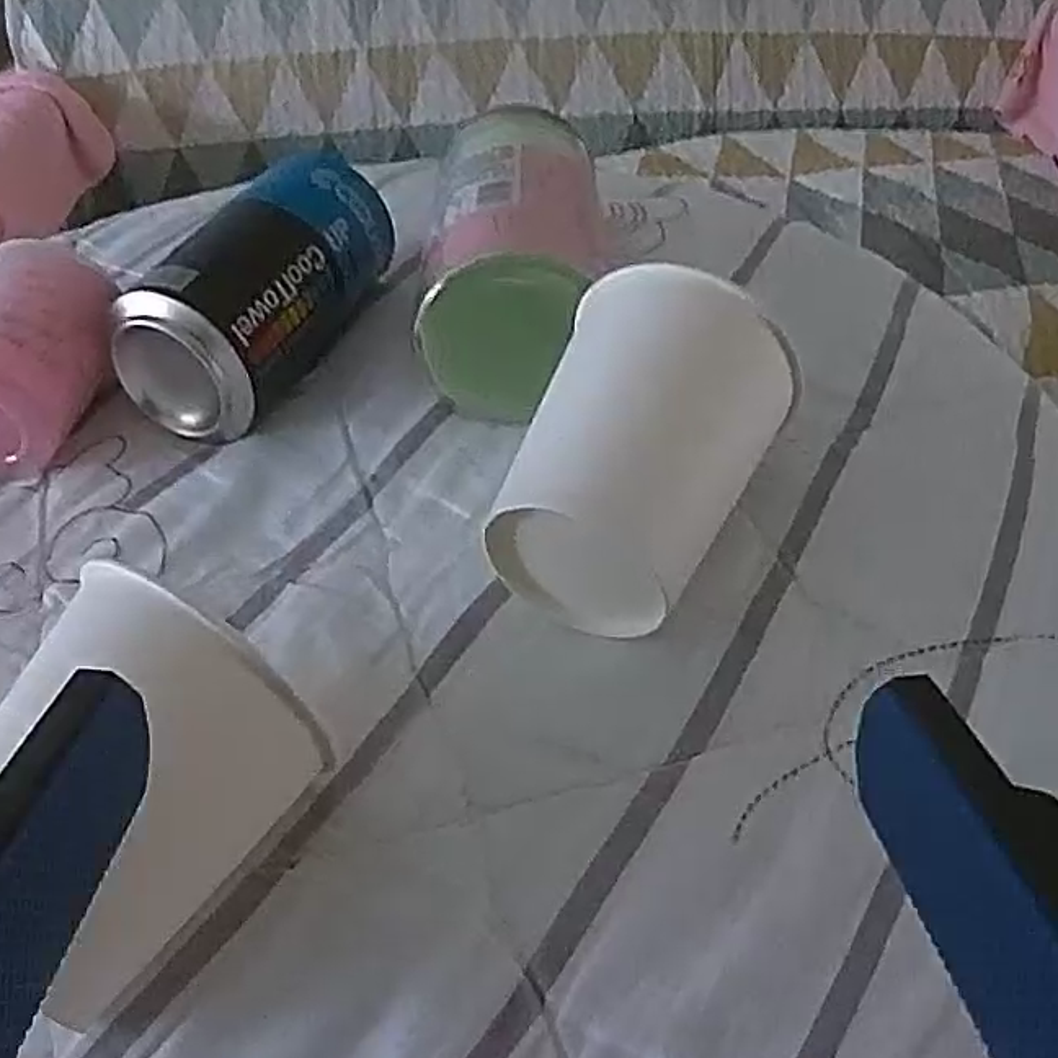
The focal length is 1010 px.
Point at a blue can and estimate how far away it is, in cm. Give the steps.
Position in the image: (253, 299)
Edge pixels: (195, 232), (318, 363)
Size in the image = √((318 − 195)² + (363 − 232)²) = 180 px
Physical size ≈ 6.3 cm
Depth = focal length × physical size ÷ size in the image = 1010 × 6.3 ÷ 180 = 35.4 cm
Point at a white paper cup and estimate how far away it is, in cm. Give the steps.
Position in the image: (671, 395)
Edge pixels: (545, 608), (729, 283)
Size in the image = √((729 − 545)² + (608 − 283)²) = 373 px
Physical size ≈ 10.1 cm
Depth = focal length × physical size ÷ size in the image = 1010 × 10.1 ÷ 373 = 27.3 cm
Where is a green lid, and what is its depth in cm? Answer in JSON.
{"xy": [498, 322], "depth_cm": 31.8}
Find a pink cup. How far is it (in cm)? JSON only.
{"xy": [26, 358], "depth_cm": 31.2}
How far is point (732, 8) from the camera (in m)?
1.28
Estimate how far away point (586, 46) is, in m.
1.29
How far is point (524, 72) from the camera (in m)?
1.29
